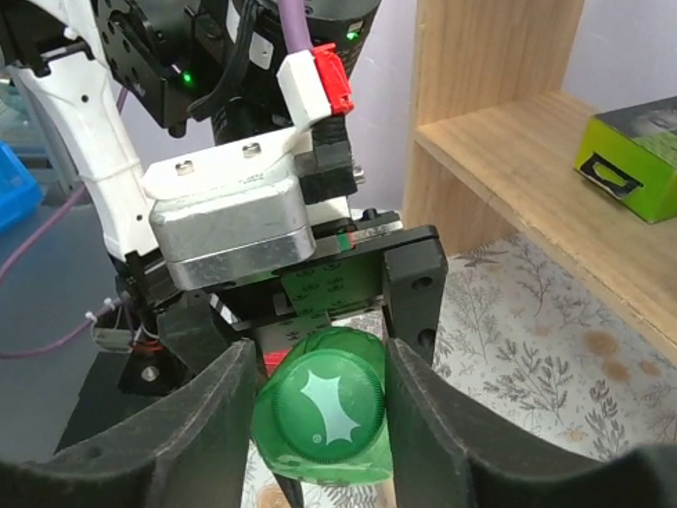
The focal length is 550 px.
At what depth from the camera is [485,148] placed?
1.827 ft

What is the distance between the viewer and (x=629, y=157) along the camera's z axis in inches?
18.07

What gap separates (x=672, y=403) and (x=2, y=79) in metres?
1.208

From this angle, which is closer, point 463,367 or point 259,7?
point 259,7

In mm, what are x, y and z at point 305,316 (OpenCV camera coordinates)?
(-15, 27, 237)

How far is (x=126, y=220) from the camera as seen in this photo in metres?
0.529

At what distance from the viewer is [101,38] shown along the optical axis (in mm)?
292

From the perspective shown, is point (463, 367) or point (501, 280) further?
point (501, 280)

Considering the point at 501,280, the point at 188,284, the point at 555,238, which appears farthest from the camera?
the point at 501,280

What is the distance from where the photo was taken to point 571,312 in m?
0.674

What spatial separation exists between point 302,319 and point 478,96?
17.61 inches

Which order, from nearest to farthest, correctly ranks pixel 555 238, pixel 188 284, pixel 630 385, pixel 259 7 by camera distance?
1. pixel 188 284
2. pixel 259 7
3. pixel 555 238
4. pixel 630 385

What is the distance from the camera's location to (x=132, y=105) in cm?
81.4

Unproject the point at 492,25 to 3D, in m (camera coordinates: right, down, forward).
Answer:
(0.152, -0.226, 0.552)

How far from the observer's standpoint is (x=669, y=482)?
3.3cm

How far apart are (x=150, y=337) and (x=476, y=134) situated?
0.432 meters

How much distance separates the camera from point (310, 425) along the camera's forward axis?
5.28 inches

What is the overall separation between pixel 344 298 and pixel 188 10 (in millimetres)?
159

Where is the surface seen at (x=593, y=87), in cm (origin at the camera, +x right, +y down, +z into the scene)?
(33.8, -22.0, 73.9)

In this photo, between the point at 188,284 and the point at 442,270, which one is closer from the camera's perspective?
the point at 188,284

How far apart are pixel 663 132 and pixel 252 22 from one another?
1.340 ft

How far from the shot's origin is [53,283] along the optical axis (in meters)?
0.734

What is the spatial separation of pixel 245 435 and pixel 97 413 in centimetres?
53.8
